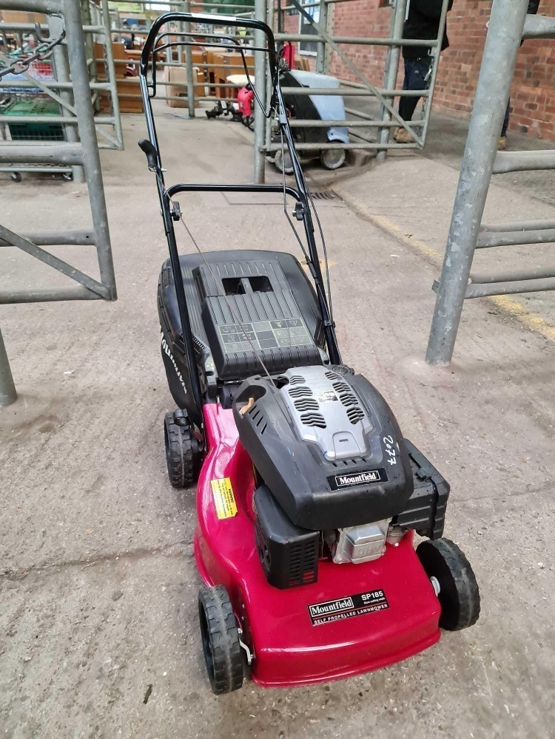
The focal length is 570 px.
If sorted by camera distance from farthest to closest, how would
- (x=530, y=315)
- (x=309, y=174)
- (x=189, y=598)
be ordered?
(x=309, y=174) > (x=530, y=315) > (x=189, y=598)

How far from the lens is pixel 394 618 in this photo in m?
1.30

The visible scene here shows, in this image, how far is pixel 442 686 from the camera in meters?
1.39

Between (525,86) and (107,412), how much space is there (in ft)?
21.1

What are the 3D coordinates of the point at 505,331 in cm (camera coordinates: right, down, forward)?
(123, -20, 307)

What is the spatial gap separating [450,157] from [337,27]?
7479mm

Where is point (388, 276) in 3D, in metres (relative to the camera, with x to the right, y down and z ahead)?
(0.72, -0.60, 3.70)

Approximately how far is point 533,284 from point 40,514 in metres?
2.27

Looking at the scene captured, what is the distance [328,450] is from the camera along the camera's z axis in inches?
46.6

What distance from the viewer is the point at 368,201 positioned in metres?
5.17

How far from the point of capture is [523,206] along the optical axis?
184 inches

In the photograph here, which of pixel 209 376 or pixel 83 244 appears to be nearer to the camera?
pixel 209 376

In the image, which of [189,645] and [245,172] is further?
[245,172]

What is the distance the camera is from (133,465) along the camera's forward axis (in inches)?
81.1

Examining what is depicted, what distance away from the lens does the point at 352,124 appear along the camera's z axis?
5.37 m

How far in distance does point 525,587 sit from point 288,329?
105 centimetres

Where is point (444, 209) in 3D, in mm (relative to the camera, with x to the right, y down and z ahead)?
(1409, -1353, 4832)

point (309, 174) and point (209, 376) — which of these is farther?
point (309, 174)

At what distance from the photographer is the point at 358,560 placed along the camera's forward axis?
48.9 inches

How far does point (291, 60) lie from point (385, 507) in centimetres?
708

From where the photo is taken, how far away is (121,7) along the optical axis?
28062mm

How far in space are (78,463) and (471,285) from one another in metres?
1.81

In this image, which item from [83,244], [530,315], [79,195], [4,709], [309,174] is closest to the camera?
[4,709]
